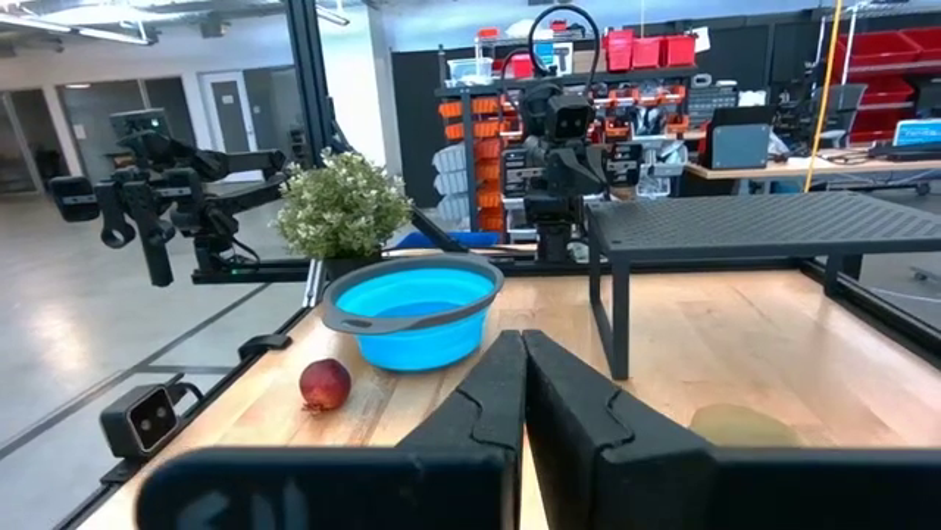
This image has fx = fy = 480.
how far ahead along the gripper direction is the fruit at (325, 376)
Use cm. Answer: 28.5 cm more.
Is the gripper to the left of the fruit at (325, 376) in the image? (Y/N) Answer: N
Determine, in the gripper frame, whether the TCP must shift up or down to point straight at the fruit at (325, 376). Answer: It's down in the gripper's frame.
